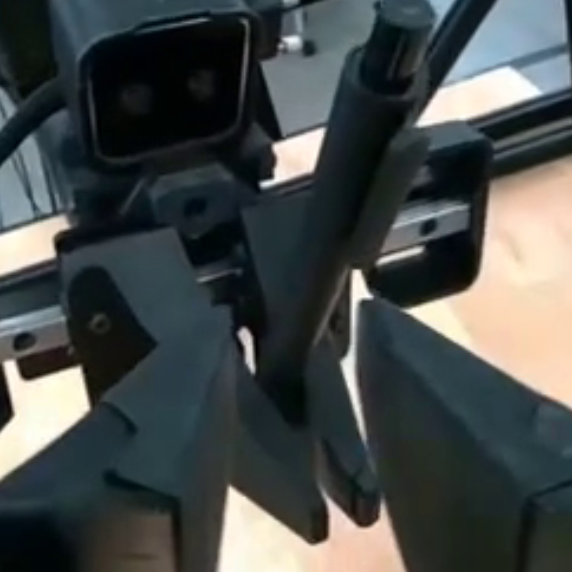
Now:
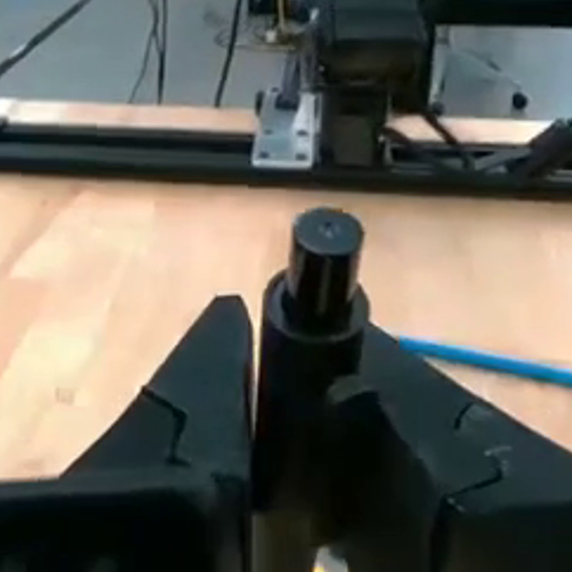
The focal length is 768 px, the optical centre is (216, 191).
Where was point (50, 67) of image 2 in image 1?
out of view
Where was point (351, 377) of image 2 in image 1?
on the gripper
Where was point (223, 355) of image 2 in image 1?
on the gripper
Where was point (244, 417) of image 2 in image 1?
on the gripper
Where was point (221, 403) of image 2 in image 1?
on the gripper
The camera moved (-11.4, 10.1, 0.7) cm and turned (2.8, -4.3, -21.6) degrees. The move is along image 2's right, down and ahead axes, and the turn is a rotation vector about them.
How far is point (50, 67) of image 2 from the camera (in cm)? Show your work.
Same point in image 1: out of view, so can't triangulate
Depth by eye ≈ 359.5 cm
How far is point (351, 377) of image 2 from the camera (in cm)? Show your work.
Same point in image 1: it moves with the camera, so can't triangulate
Depth by eye ≈ 8.2 cm
